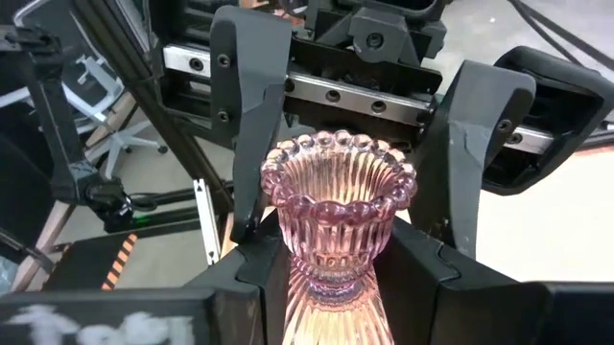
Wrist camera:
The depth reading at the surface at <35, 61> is forty-nine centimetres.
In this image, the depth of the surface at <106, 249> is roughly one hundred sixty-nine centimetres.
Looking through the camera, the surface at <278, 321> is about eight centimetres away.
